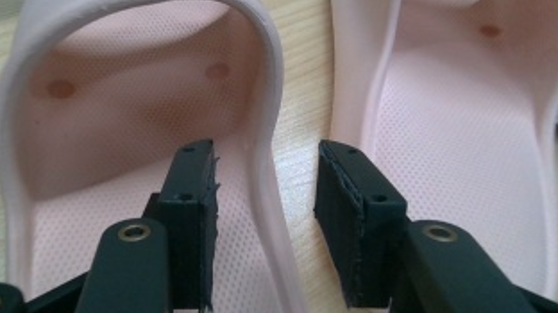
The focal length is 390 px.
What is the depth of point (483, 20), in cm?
21.2
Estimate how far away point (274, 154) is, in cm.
17.8
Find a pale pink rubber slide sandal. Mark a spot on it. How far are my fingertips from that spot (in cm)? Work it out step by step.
Where the fingertips would meet: at (258, 162), depth ≈ 10.8 cm
Pale pink rubber slide sandal: at (458, 34), depth ≈ 20.5 cm
Forward = object depth - fingertip depth = 20.5 - 10.8 = 9.7 cm
Right of the fingertips ≈ 11.1 cm
Down from the fingertips ≈ -7.2 cm
Total distance = √(forward² + right² + down²) = √(9.7² + 11.1² + (-7.2)²) = 16.4 cm
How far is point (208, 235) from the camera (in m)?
0.085
